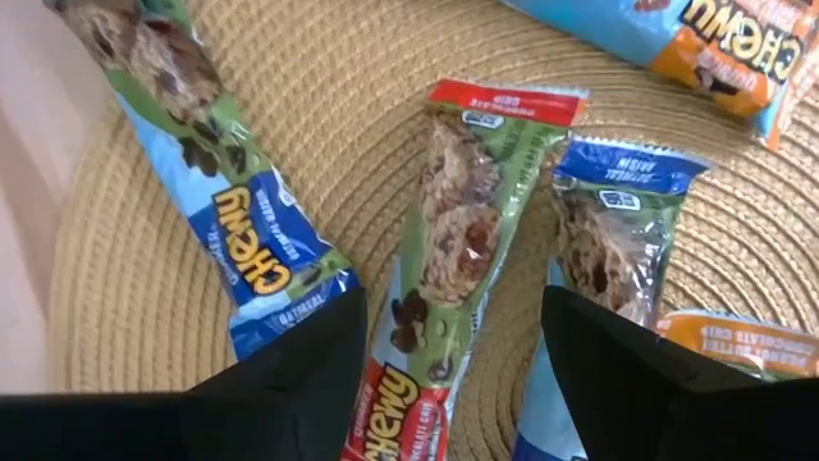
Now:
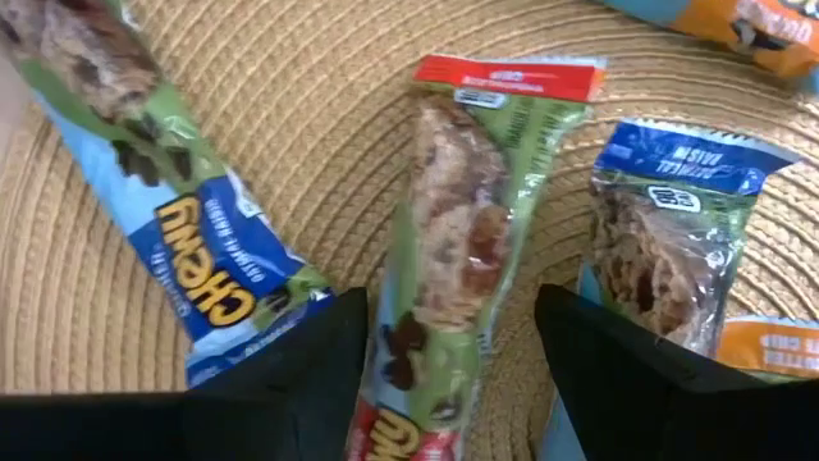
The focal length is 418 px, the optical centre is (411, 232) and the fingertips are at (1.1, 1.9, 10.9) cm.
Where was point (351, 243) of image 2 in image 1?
[370, 233]
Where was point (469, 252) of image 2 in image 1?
[465, 244]
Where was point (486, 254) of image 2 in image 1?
[480, 246]
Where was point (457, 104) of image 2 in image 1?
[463, 123]
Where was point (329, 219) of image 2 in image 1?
[353, 212]
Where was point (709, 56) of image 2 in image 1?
[678, 93]
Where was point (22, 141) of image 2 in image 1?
[99, 132]
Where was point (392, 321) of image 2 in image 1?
[401, 296]
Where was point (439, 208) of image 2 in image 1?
[444, 207]
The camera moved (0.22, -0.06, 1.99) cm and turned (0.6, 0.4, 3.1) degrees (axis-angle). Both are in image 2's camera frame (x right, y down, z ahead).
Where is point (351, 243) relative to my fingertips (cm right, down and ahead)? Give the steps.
Match in image 1: (370, 233)
Lens distortion: small
With the camera's turn undone = (370, 233) rotated by (-0.6, -0.4, -3.1) degrees = (367, 240)
Shift in x = 367 - 351 = 16 px
Pixels from centre = 367 - 411 = -44 px
Depth = (focal length * move right - pixels from centre * move ahead) / shift = (418 * 0.22 - (-44) * 1.99) / 16 = (91.96 - (-87.56)) / 16 = 179.52 / 16 = 11.2 cm
Right of the camera = (x - centre x) * depth / focal length = (351 - 411) * 11.2 / 418 = -1.6 cm
Down from the camera = (y - centre y) * depth / focal length = (243 - 232) * 11.2 / 418 = 0.3 cm
Offset = (right, down, depth) - fingertips = (-1.6, 0.3, 11.2) - (1.1, 1.9, 10.9) = (-2.7, -1.6, 0.3) cm
Would closing now pinch that exact spot? maybe
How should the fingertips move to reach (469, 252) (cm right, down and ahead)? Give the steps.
Match in image 1: (465, 244)
Lens distortion: small
With the camera's turn undone = (465, 244) rotated by (-0.6, -0.4, -3.1) degrees = (463, 246)
Shift in x = 463 - 469 = -6 px, too small to triangulate
Depth by eye ~ 9.0 cm
Right of the camera = (x - centre x) * depth / focal length = (469 - 411) * 9.0 / 418 = 1.2 cm
Down from the camera = (y - centre y) * depth / focal length = (252 - 232) * 9.0 / 418 = 0.4 cm
Offset = (right, down, depth) - fingertips = (1.2, 0.4, 9.0) - (1.1, 1.9, 10.9) = (0.1, -1.5, -1.9) cm
Would closing now pinch that exact spot? no
